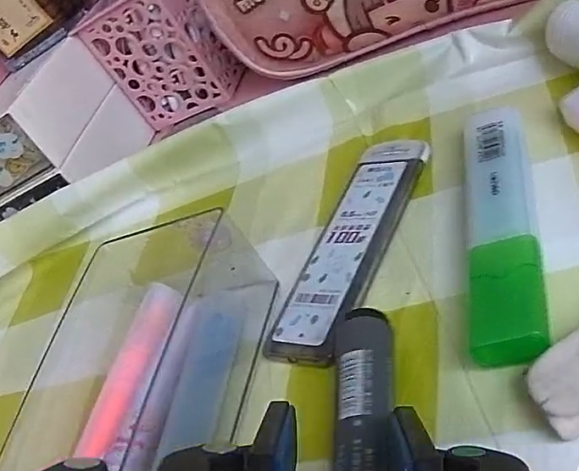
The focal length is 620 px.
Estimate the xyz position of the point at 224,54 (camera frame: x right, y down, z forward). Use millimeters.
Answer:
(-46, -125, 426)

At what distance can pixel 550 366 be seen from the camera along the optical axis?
15.5 centimetres

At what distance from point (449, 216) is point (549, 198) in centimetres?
3.9

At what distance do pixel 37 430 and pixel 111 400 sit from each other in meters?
0.072

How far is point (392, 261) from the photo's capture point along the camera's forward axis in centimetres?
23.1

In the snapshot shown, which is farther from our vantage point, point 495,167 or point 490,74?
point 490,74

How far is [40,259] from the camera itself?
15.80 inches

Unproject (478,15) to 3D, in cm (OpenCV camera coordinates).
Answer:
(10.2, -12.2, 32.3)

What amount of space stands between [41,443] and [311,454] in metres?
0.150

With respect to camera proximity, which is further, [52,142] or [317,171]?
[52,142]

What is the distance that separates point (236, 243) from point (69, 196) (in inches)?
6.47

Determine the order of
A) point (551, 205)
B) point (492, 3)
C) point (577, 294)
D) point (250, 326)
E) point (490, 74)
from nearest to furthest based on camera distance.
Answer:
point (577, 294) < point (551, 205) < point (250, 326) < point (490, 74) < point (492, 3)

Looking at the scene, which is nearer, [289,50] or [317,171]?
[317,171]

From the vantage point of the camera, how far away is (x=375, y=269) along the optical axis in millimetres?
228

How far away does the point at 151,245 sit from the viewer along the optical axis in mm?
336

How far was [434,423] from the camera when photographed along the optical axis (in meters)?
0.175

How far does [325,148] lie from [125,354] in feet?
0.452

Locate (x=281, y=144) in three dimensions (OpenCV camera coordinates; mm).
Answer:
(-5, -47, 328)

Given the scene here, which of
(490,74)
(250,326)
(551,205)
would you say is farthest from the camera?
(490,74)

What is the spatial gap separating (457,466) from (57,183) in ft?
1.081

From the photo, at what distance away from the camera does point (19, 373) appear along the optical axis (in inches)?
12.69

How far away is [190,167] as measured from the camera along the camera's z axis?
34.3cm

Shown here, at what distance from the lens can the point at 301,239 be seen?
0.888ft
